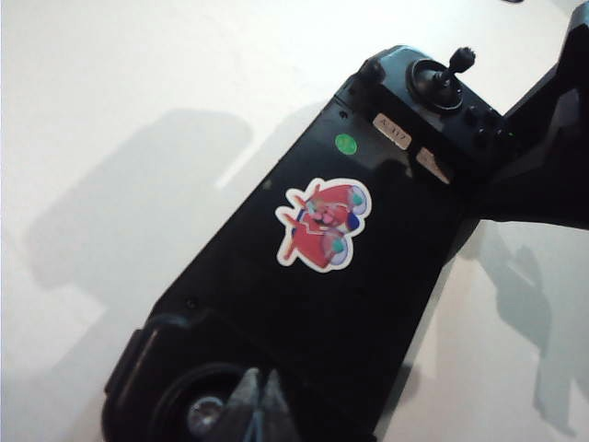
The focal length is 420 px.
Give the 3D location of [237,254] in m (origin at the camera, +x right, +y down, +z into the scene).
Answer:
(-0.022, 0.011, 0.142)

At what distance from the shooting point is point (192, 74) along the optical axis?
19.1 cm

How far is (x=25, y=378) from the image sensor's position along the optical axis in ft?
0.415

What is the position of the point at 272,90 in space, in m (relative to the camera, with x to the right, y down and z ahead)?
(-0.015, -0.065, 0.208)

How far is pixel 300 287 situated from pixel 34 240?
0.091m

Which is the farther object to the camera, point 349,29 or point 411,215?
point 349,29

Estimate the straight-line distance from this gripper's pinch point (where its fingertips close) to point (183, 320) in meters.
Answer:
0.036

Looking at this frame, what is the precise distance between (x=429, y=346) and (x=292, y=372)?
0.092 m

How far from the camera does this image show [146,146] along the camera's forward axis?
169mm

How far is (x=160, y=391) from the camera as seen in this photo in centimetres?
10.9

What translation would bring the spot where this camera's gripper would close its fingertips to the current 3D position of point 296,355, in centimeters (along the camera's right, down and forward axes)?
(0.7, 0.5, 3.9)

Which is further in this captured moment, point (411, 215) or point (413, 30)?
point (413, 30)

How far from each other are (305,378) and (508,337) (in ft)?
0.451

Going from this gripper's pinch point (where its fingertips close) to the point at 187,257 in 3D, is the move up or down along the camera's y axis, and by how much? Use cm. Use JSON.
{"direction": "up", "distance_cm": 2.4}

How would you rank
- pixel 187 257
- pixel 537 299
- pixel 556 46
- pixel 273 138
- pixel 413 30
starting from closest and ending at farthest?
pixel 187 257, pixel 273 138, pixel 537 299, pixel 413 30, pixel 556 46

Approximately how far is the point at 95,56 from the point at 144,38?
0.079 feet

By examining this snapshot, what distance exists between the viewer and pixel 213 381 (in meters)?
0.114

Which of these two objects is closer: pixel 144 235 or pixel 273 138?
pixel 144 235

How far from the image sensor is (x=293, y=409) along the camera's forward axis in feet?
0.389

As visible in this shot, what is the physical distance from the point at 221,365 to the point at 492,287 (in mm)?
164

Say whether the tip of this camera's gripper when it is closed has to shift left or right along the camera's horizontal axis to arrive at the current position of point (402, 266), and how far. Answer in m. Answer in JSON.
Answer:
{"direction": "right", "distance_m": 0.049}

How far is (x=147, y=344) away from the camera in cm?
11.3

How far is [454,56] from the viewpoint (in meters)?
0.184

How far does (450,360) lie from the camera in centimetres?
19.5

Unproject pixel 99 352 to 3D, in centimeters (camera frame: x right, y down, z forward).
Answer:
(-6.6, 4.3, 13.8)

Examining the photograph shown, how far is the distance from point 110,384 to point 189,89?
0.417ft

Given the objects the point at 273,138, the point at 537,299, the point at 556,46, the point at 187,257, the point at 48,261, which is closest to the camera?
the point at 48,261
